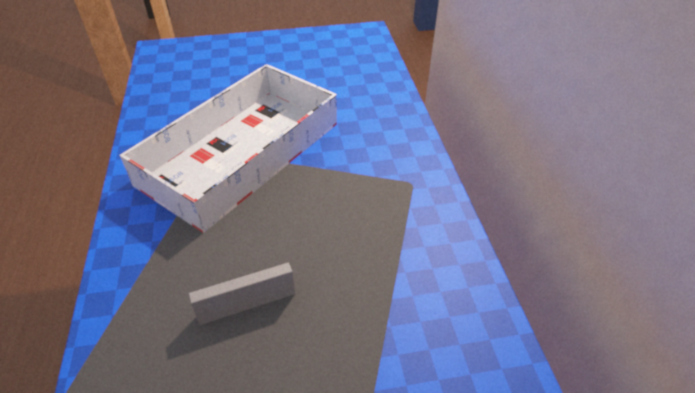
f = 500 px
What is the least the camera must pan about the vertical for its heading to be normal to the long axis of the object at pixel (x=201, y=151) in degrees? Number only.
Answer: 54
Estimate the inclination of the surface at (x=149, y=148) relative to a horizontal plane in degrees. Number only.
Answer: 90
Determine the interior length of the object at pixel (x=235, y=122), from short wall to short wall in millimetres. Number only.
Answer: 331
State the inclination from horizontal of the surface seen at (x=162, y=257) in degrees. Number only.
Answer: 0
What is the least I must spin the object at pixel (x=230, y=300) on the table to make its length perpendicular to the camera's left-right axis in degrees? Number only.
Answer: 68
